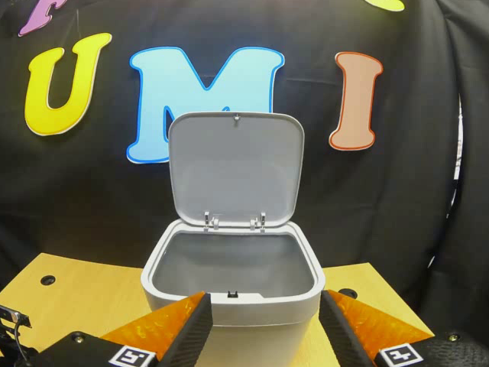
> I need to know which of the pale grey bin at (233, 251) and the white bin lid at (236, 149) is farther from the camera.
The pale grey bin.
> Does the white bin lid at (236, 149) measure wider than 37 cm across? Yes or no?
No.
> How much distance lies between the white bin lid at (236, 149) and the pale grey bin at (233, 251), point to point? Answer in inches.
Approximately 7.5 in.
